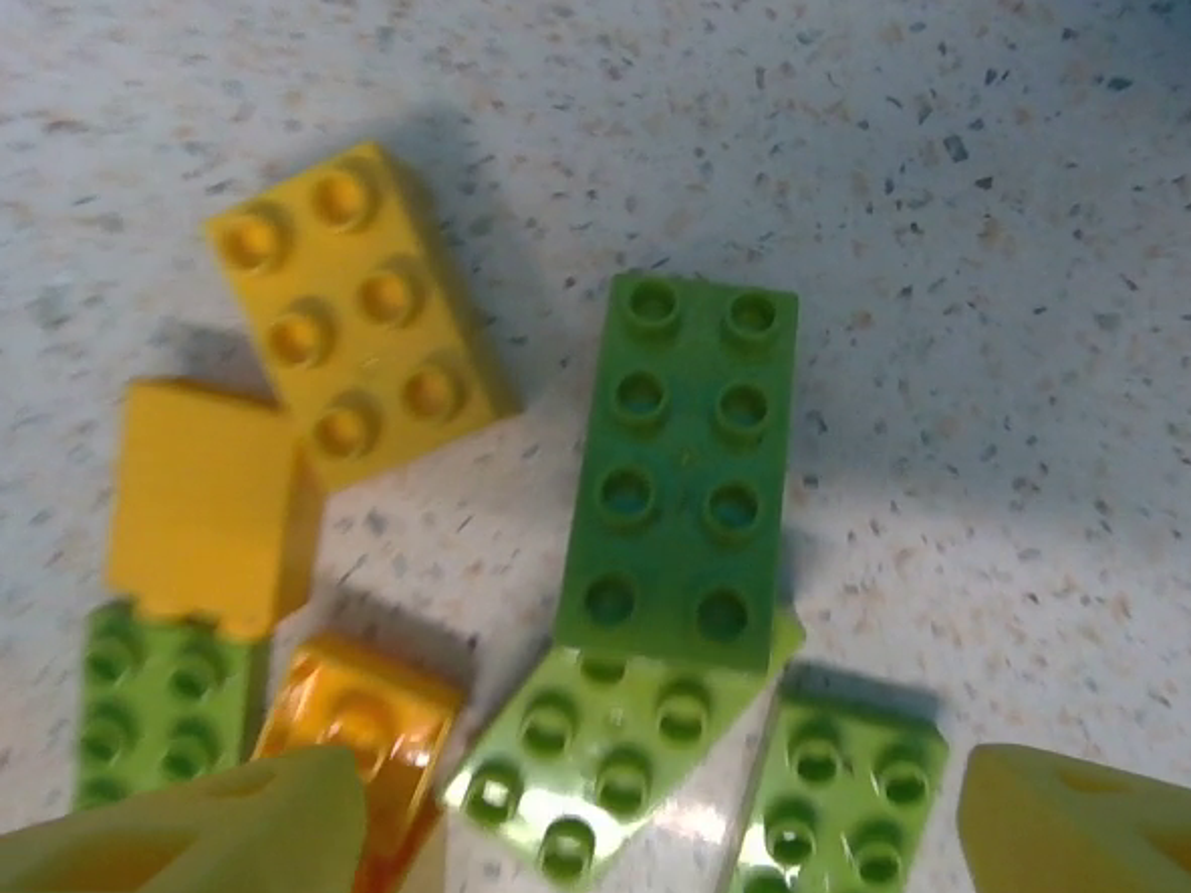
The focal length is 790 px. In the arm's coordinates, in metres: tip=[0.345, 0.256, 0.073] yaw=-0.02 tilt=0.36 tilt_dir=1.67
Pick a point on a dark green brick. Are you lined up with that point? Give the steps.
Dark green brick: pixel (678, 468)
Going straight down, the gripper lands at: (669, 679)
Error right in the picture ≈ 0.002 m
Error up in the picture ≈ 0.036 m
Picture right, in the arm's axes = (cos(yaw), sin(yaw)) = (cos(-0.02), sin(-0.02)) = (1.000, -0.020)
Picture up, in the arm's axes = (-sin(yaw), cos(yaw)) = (0.020, 1.000)
Move = error right · picture right + error up · picture up = 0.002 · (1.000, -0.020) + 0.036 · (0.020, 1.000) = (0.003, 0.036) m
New position = tip + move = (0.345, 0.256) + (0.003, 0.036) = (0.348, 0.292) m
Length of the move = √(0.003² + 0.036²) = 0.036 m
Lined up (within 0.02 m)? 0.036 ≥ 0.02, so no
